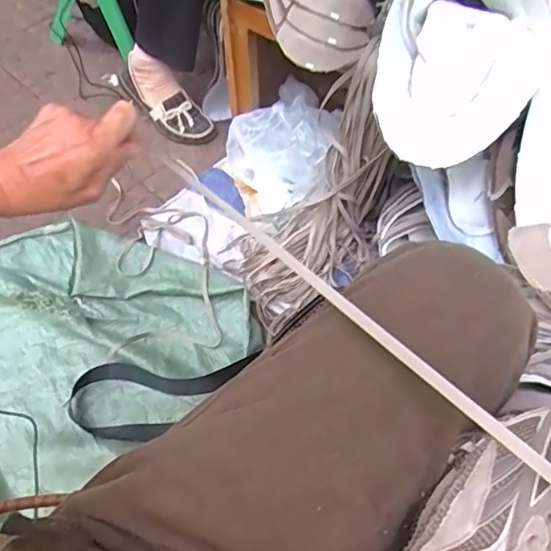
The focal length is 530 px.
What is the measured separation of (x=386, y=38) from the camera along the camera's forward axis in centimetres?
58.5

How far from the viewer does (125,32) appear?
1.270 meters

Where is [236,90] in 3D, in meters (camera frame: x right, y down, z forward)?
(-0.073, -0.345, 0.981)

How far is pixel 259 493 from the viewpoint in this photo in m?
0.322

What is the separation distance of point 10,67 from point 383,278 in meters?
1.189

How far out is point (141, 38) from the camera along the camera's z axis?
1.007 metres

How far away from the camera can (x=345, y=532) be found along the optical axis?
315 mm

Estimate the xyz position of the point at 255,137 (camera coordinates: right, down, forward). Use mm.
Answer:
(-37, -246, 939)

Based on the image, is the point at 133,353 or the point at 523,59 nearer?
the point at 523,59

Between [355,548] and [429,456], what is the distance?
0.229 ft

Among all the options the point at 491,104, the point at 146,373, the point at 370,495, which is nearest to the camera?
the point at 370,495

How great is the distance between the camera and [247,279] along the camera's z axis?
879mm

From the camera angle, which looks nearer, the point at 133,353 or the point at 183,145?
the point at 133,353

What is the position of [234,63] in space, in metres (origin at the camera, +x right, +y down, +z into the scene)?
(-0.073, -0.377, 0.933)

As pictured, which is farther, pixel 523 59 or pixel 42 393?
pixel 42 393

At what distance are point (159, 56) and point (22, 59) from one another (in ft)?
1.422

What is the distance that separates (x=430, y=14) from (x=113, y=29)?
87.1cm

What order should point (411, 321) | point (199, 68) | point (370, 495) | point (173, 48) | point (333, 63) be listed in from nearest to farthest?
point (370, 495)
point (411, 321)
point (333, 63)
point (173, 48)
point (199, 68)

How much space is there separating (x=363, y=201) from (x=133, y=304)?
0.413 metres

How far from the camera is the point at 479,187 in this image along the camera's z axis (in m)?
0.731

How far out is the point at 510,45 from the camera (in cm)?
60.3

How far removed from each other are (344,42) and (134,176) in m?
0.501

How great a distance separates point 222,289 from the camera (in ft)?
2.818
